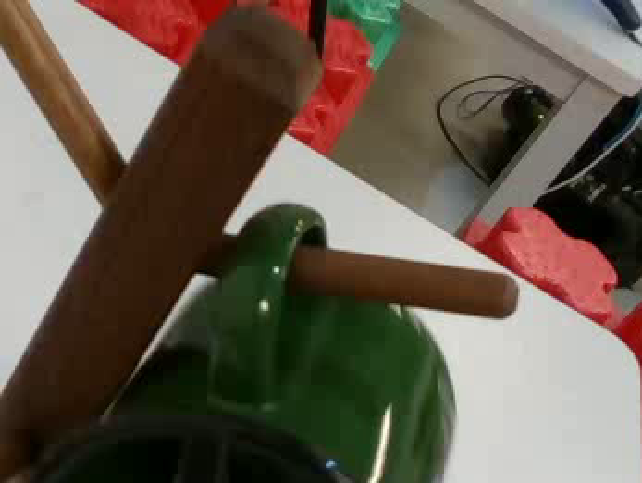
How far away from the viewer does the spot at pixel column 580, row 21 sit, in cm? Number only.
139.4

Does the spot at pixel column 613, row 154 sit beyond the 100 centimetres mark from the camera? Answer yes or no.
yes

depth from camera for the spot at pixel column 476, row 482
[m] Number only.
0.661

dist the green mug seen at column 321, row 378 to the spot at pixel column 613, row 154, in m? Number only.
1.919

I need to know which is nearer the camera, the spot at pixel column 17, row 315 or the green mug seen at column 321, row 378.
green mug seen at column 321, row 378

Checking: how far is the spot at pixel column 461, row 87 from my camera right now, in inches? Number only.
91.5

